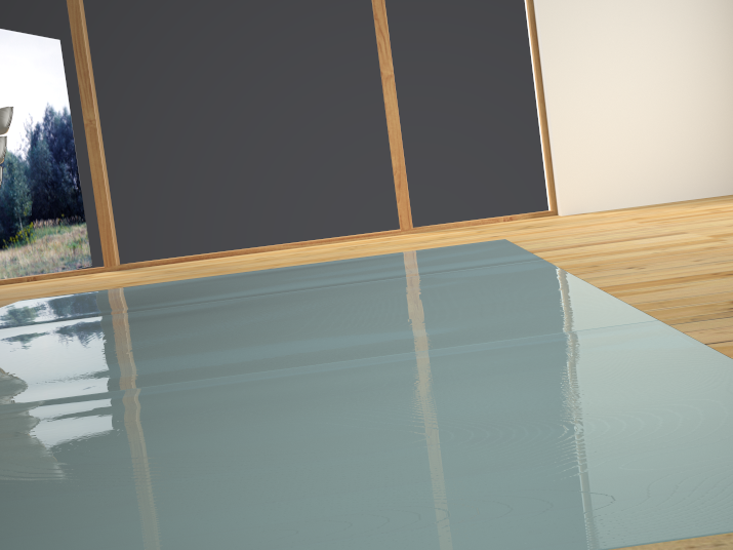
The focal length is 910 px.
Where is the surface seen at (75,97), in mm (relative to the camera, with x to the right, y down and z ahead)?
(-1820, -1110, 5742)

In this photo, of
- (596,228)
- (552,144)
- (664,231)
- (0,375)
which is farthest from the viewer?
(552,144)

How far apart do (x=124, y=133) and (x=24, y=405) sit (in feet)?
13.1

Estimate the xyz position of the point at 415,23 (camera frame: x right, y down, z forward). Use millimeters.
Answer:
(310, -1591, 5655)

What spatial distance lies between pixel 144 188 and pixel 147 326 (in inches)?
116

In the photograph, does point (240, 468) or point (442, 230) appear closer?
point (240, 468)

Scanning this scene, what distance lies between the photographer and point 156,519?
1.19m

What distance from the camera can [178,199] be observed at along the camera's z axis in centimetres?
580

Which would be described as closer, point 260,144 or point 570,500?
point 570,500

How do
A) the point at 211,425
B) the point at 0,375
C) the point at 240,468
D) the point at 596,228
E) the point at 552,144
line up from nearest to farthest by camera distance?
the point at 240,468
the point at 211,425
the point at 0,375
the point at 596,228
the point at 552,144

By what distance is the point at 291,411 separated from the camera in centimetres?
165

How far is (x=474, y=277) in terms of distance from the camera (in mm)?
3181

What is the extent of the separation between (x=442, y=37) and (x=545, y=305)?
3.62 m

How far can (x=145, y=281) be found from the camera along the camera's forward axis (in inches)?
188

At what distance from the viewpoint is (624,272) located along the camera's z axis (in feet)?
9.26

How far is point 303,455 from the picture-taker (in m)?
1.38

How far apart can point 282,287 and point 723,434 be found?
8.46 feet

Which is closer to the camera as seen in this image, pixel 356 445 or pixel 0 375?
pixel 356 445

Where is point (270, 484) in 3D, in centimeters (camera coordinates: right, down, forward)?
(-13, 28, 127)

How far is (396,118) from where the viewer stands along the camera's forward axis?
5.70 metres

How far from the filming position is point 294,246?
19.0 feet

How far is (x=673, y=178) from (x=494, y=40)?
142 cm

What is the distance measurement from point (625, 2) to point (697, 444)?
15.9ft
